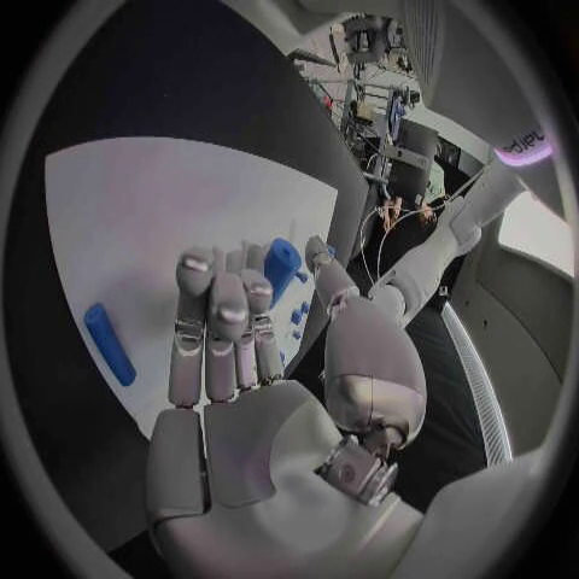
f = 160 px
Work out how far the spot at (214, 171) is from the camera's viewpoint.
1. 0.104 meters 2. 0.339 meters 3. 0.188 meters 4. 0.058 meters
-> 1. 0.104 meters
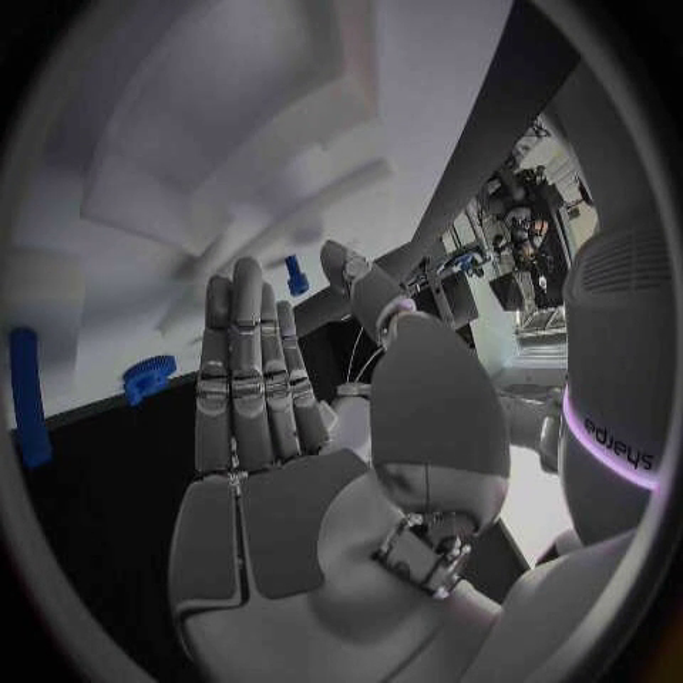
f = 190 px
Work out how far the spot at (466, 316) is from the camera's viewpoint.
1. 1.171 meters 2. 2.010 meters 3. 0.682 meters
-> 1. 1.171 meters
